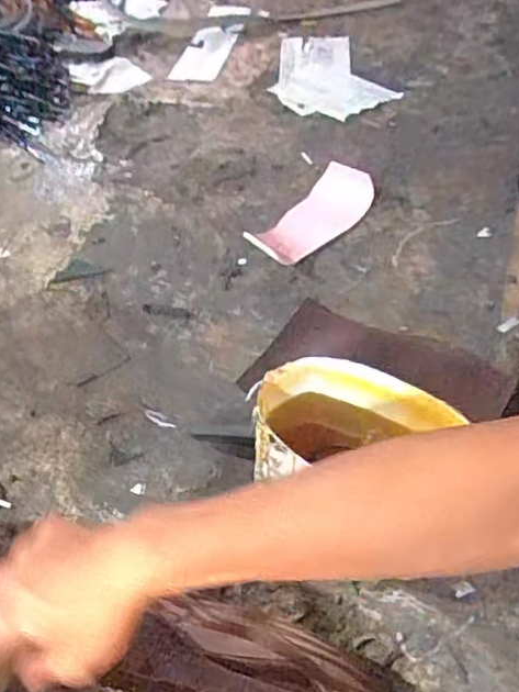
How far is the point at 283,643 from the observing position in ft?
1.617

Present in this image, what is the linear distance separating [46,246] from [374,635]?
661mm

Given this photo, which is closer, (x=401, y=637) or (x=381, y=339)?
(x=401, y=637)

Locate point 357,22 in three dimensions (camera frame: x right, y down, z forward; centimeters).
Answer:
(17.3, -57.8, 128.6)

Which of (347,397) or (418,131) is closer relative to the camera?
(347,397)

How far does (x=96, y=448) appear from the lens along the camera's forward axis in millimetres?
696

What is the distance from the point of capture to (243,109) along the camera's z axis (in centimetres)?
110.9

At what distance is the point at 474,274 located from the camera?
2.842 feet

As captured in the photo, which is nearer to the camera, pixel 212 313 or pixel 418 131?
pixel 212 313

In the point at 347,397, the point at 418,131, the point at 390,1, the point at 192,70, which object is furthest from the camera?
the point at 390,1

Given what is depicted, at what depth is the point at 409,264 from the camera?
2.869ft

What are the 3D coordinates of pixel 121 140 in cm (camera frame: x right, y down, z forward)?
(-22.3, -32.3, 107.7)

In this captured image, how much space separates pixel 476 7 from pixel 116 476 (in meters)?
1.148

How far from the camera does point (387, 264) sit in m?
0.876

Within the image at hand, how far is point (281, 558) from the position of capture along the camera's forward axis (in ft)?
1.121

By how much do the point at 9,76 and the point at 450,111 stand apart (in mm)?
723

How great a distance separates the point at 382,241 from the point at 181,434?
0.392 meters

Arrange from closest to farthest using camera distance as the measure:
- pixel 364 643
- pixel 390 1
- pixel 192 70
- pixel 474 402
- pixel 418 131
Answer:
pixel 364 643
pixel 474 402
pixel 418 131
pixel 192 70
pixel 390 1

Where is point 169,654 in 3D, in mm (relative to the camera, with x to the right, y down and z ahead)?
(-69, 237, 473)

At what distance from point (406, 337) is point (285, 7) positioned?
0.805 metres

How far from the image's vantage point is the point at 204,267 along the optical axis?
2.897 ft

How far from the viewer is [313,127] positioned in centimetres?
109.6

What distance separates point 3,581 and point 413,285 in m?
0.641
